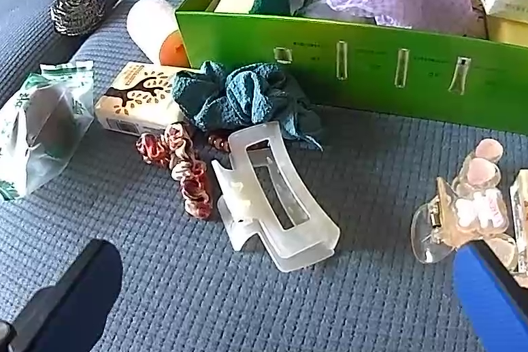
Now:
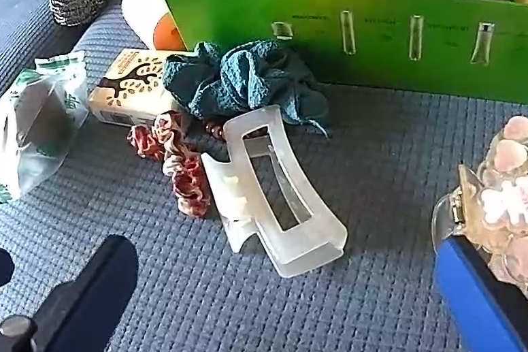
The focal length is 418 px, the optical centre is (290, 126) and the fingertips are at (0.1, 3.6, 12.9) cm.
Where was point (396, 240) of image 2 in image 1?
[380, 242]
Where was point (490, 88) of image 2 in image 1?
[464, 114]
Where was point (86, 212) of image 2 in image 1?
[91, 212]
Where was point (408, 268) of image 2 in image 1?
[390, 267]
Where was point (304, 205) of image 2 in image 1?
[303, 209]
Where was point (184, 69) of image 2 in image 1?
[193, 85]
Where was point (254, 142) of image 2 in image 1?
[256, 154]
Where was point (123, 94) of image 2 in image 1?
[130, 104]
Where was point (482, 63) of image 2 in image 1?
[459, 92]
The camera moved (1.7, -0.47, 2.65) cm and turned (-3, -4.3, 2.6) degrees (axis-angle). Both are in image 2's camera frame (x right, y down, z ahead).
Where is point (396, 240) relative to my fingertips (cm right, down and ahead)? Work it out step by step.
Same point in image 1: (380, 242)
Lens distortion: small
With the camera's turn undone = (380, 242) rotated by (3, 4.3, -2.6) degrees = (417, 216)
Parallax in y = 216 - 240 = -24 px
Pixels from centre = 216 - 126 = 90 px
Depth = (focal length × move down - pixels from centre × move ahead) / parallax = (418 × (-0.47) - 90 × 2.65) / (-24) = (-196.46 - 238.5) / (-24) = -434.96 / (-24) = 18.1 cm
Right of the camera ≈ 4.8 cm
Down from the camera ≈ 5.2 cm
Offset = (right, down, depth) - fingertips = (4.8, 5.2, 18.1) - (0.1, 3.6, 12.9) = (4.7, 1.6, 5.2) cm
Between the fingers? no
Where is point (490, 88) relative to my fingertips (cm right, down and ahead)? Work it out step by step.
Same point in image 1: (464, 114)
Lens distortion: too large to triangulate
Depth ≈ 21.6 cm
Right of the camera ≈ 11.3 cm
Down from the camera ≈ -2.1 cm
Offset = (right, down, depth) - fingertips = (11.3, -2.1, 21.6) - (0.1, 3.6, 12.9) = (11.2, -5.7, 8.7) cm
Between the fingers? no
